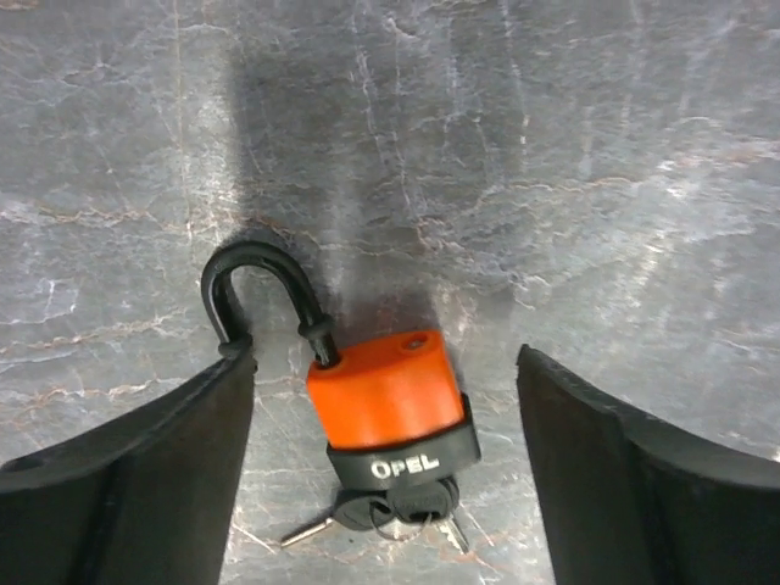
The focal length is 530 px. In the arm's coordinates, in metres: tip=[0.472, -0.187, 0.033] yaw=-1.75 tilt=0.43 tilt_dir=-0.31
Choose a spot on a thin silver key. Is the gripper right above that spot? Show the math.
Thin silver key: at (452, 535)
Where the gripper would land: (387, 359)
Offset right in the picture ≈ 0.026 m
Offset up in the picture ≈ -0.097 m
Picture right, in the arm's axes = (cos(yaw), sin(yaw)) = (cos(-1.75), sin(-1.75)) = (-0.178, -0.984)
Picture up, in the arm's axes = (-sin(yaw), cos(yaw)) = (0.984, -0.178)
Move = offset right * picture right + offset up * picture up = 0.026 * (-0.178, -0.984) + (-0.097) * (0.984, -0.178) = (-0.100, -0.008) m
New position = tip + move = (0.472, -0.187) + (-0.100, -0.008) = (0.372, -0.195) m
Distance to move = sqrt((-0.100)^2 + (-0.008)^2) = 0.100 m
Lined up (within 0.02 m)? 0.100 >= 0.02, so no
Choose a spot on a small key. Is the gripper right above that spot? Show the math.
Small key: at (362, 512)
Where the gripper would land: (387, 359)
Offset right in the picture ≈ -0.010 m
Offset up in the picture ≈ -0.075 m
Picture right, in the arm's axes = (cos(yaw), sin(yaw)) = (cos(-1.75), sin(-1.75)) = (-0.178, -0.984)
Picture up, in the arm's axes = (-sin(yaw), cos(yaw)) = (0.984, -0.178)
Move = offset right * picture right + offset up * picture up = -0.010 * (-0.178, -0.984) + (-0.075) * (0.984, -0.178) = (-0.072, 0.023) m
New position = tip + move = (0.472, -0.187) + (-0.072, 0.023) = (0.400, -0.164) m
Distance to move = sqrt((-0.072)^2 + 0.023^2) = 0.076 m
Lined up (within 0.02 m)? 0.076 >= 0.02, so no
